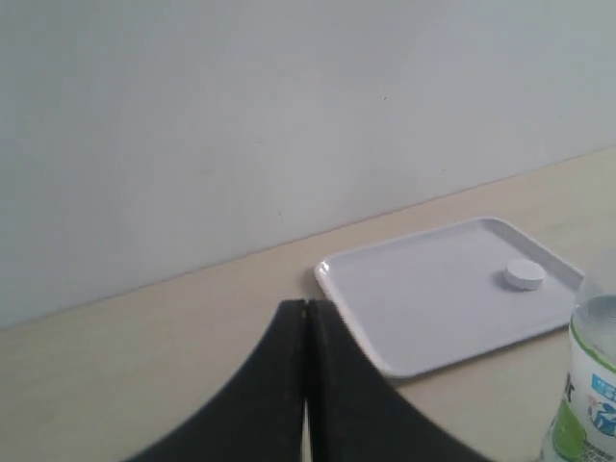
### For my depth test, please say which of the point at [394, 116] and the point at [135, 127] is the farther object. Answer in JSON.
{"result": "point at [394, 116]"}

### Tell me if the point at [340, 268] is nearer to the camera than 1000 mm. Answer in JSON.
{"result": true}

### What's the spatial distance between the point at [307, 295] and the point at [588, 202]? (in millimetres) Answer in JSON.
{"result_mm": 434}

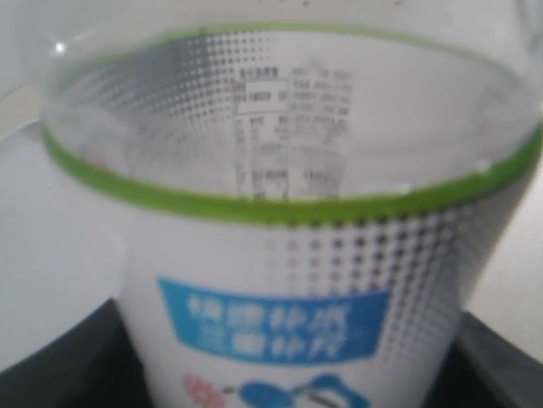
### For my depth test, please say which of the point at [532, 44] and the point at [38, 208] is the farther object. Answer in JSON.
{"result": "point at [532, 44]"}

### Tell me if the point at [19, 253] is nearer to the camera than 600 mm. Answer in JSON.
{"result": true}

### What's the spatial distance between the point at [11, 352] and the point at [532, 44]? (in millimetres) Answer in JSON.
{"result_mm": 406}

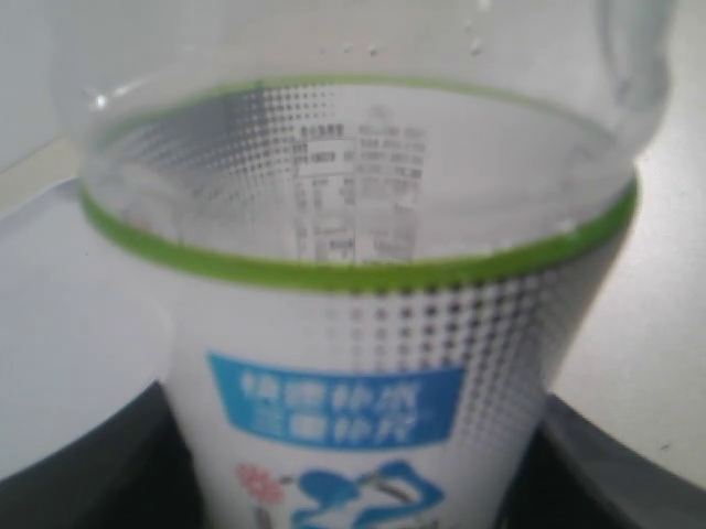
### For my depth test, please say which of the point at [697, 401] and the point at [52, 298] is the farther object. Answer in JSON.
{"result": "point at [52, 298]"}

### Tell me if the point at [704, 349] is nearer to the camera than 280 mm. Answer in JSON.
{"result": true}

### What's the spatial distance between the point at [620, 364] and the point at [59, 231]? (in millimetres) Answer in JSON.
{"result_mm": 343}

